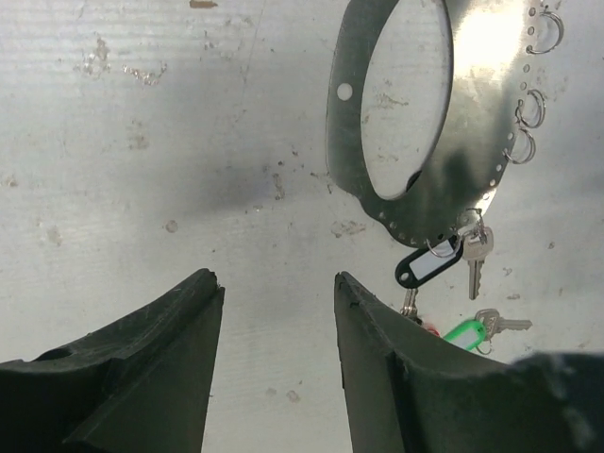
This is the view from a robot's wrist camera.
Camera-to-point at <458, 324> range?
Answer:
296 mm
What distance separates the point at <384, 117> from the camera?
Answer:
231 mm
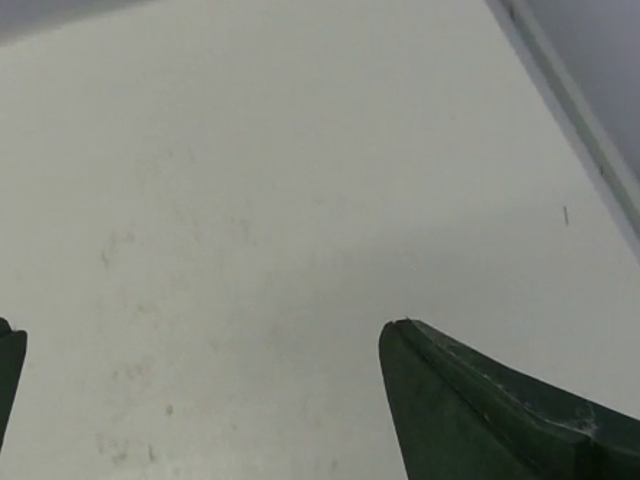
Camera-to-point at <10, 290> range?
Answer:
428 mm
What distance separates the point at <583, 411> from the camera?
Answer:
91 mm
